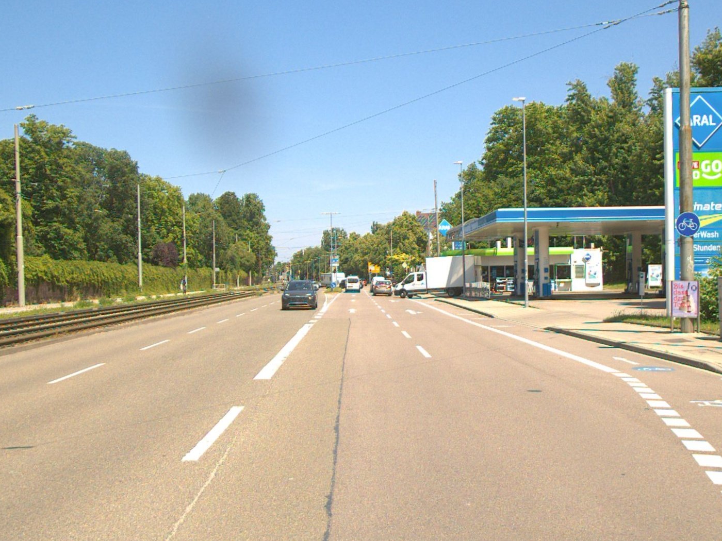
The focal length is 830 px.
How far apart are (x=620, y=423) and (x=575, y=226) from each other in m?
49.9

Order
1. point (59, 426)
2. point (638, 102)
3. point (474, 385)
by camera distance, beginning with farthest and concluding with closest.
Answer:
point (638, 102) → point (474, 385) → point (59, 426)

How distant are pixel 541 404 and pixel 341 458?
4.13 metres

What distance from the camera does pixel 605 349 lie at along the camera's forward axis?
1866 centimetres

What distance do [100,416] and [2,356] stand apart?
9.62 m

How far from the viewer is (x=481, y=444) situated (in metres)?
7.67

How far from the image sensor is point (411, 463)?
22.3 feet

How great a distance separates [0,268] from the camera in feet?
159

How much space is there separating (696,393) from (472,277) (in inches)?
2377

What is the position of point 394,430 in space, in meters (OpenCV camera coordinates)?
(0.33, 1.51, 8.23)

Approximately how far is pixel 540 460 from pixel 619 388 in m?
5.43

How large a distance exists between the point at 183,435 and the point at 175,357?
30.0ft

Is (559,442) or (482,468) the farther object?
(559,442)

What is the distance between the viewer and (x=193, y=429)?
846 cm

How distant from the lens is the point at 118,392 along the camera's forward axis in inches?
453

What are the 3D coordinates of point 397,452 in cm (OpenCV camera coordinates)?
(32, 149, 714)

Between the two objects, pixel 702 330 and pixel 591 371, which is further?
pixel 702 330

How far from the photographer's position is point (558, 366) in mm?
14821

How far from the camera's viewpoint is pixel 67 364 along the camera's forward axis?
15.6 meters

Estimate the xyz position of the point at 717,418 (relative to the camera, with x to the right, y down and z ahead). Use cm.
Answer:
(386, 153, 895)

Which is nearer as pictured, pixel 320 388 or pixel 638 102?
pixel 320 388

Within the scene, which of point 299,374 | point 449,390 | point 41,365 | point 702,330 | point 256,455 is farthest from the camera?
point 702,330

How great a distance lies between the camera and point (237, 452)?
23.7 feet
